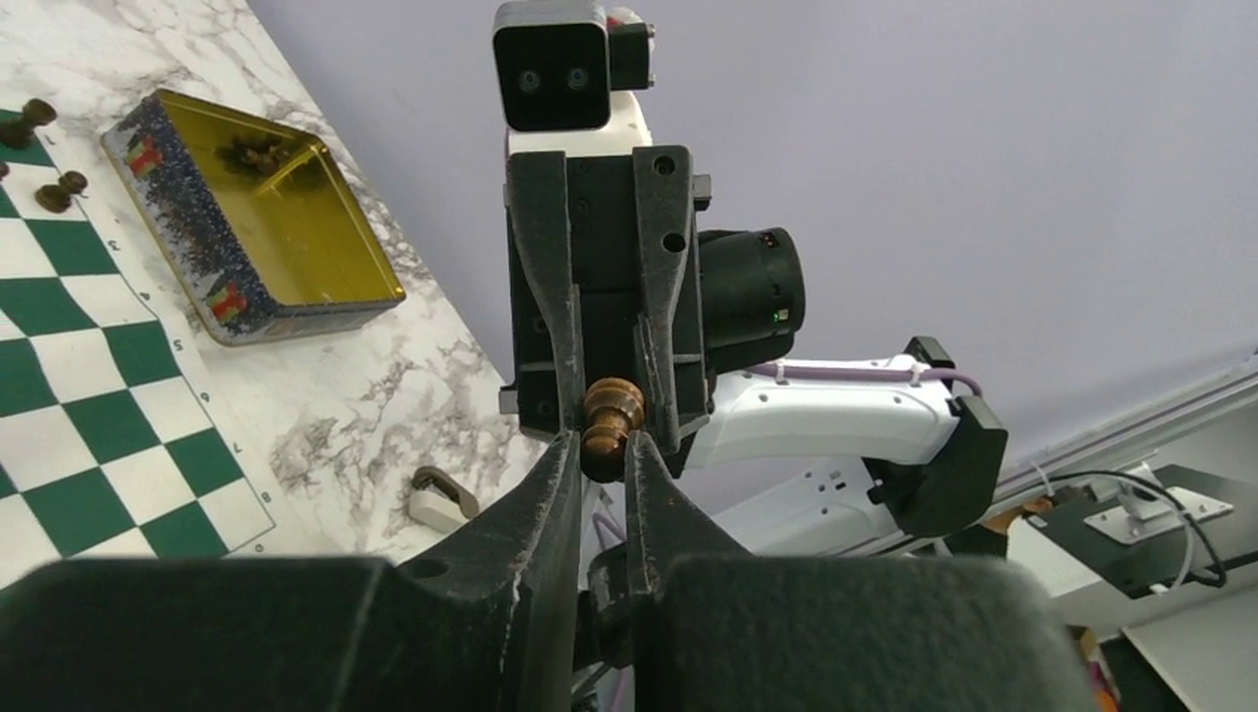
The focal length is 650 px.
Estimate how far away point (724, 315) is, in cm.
31.7
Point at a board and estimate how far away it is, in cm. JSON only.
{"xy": [137, 478], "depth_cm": 34.5}
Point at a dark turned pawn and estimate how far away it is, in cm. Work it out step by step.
Position in the image: (54, 196)
Edges: (41, 206), (86, 179)
Span in pixels = √((86 − 41)² + (206 − 179)²) = 52 px
Real span ≈ 3.0 cm
Distance from the camera = focal length × real span ÷ span in pixels = 650 × 3.0 ÷ 52 = 37.5 cm
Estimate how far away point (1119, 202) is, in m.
0.706
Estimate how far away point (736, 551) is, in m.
0.080
